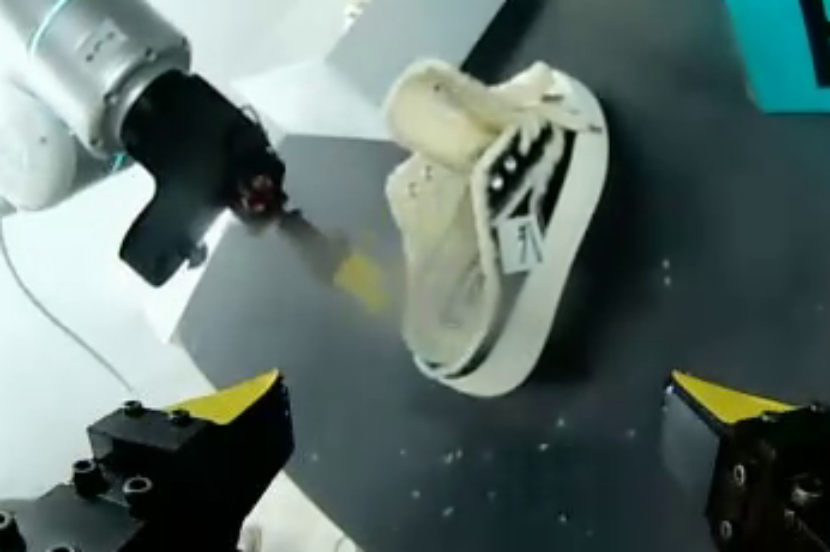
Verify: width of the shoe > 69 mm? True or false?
true
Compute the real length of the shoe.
202 mm
